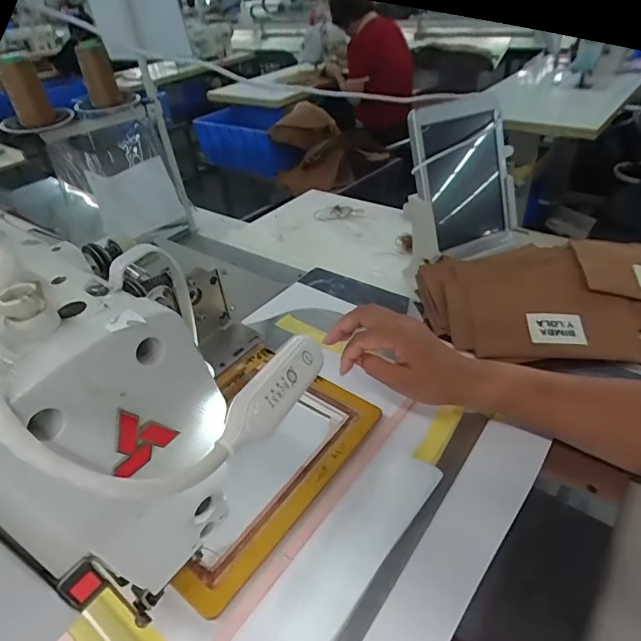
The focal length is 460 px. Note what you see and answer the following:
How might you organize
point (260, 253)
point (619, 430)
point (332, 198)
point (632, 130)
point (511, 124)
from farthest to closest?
point (632, 130)
point (511, 124)
point (332, 198)
point (260, 253)
point (619, 430)

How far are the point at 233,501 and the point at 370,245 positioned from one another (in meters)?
0.503

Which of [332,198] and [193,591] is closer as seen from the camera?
[193,591]

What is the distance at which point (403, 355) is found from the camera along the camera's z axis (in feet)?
1.384

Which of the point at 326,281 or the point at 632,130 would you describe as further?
the point at 632,130

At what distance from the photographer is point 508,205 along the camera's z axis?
77.2 centimetres

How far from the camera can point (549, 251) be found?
599 millimetres

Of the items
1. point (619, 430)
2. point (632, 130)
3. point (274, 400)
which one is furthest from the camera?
point (632, 130)

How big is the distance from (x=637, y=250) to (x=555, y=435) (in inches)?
13.45

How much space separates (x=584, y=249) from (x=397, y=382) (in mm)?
350

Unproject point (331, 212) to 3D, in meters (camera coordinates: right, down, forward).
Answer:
(0.022, -0.217, 0.914)

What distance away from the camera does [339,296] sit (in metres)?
0.650

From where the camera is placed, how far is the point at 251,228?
88.8 centimetres

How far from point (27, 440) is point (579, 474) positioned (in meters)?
0.441

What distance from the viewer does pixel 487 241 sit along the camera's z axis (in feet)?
2.171

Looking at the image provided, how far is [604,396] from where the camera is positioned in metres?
0.392

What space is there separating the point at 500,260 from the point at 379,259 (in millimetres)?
208

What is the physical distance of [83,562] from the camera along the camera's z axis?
0.745ft

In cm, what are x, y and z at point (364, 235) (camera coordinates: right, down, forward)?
(8.0, -15.4, 82.2)

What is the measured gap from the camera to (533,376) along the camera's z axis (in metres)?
0.417

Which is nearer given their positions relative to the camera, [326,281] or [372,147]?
[326,281]

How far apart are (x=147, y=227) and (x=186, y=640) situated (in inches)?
34.35

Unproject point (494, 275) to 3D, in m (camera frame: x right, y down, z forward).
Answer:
(0.226, -0.058, 0.592)
